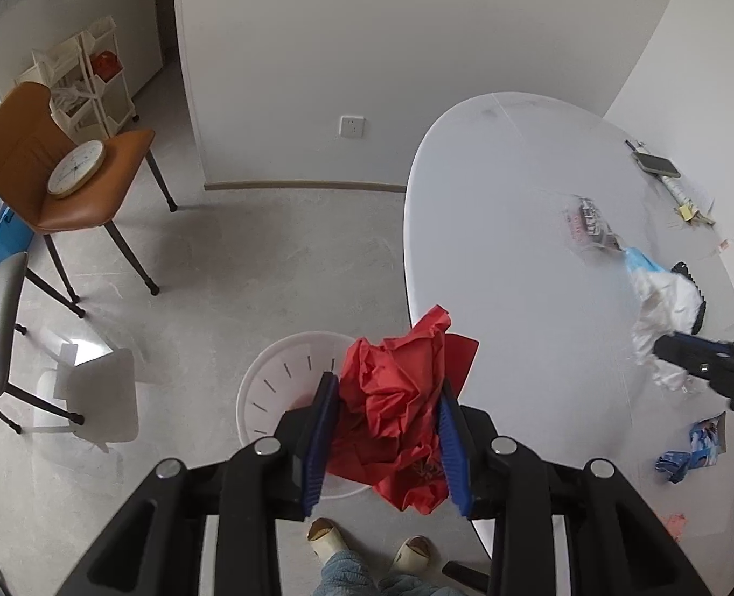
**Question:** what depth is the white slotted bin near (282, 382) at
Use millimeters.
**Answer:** 576 mm

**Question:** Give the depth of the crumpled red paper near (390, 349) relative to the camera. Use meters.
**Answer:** 0.11 m

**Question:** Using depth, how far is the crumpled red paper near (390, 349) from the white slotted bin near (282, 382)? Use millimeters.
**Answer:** 512 mm

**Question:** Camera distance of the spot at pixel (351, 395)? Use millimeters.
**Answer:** 108 mm

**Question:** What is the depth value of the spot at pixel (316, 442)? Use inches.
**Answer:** 3 in

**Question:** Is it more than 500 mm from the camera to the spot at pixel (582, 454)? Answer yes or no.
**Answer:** No

